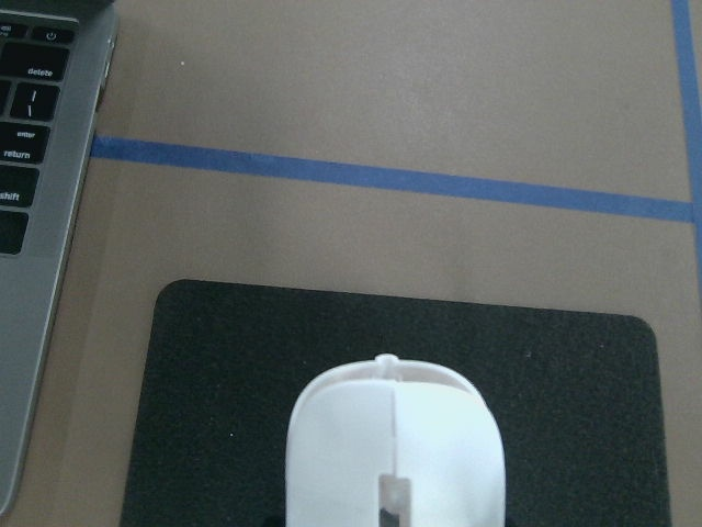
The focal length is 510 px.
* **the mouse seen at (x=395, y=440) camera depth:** 12.1 centimeters.
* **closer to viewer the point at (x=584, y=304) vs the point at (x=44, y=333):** The point at (x=44, y=333).
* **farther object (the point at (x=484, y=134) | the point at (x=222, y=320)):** The point at (x=484, y=134).
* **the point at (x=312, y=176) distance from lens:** 22.2 centimeters.
